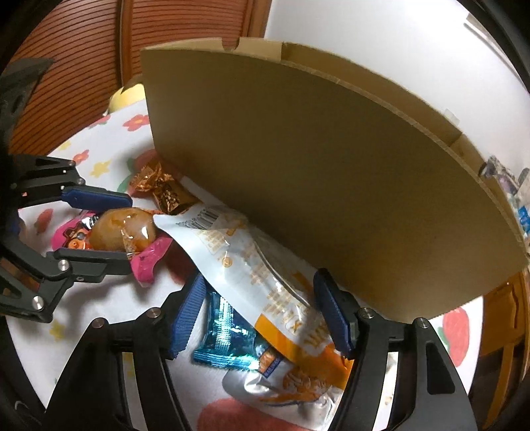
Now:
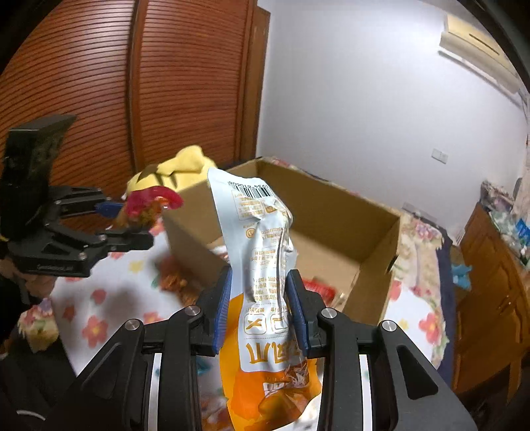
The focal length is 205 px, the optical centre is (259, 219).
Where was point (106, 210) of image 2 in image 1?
moved
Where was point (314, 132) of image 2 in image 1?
hidden
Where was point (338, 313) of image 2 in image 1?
on the gripper
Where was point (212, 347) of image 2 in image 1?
on the gripper
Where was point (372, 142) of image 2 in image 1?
hidden
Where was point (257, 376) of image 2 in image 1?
moved
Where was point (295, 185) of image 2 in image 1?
[335, 72]
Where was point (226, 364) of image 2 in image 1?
moved
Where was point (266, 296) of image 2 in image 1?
moved
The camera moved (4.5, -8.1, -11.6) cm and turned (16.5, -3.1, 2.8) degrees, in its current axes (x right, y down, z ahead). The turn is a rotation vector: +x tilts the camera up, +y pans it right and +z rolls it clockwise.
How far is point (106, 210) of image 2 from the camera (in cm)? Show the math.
Same point in image 1: it moved, so can't triangulate
Estimated depth ≈ 17.0 cm
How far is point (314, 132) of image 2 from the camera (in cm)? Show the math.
Same point in image 1: hidden, so can't triangulate
Estimated depth ≈ 190.8 cm
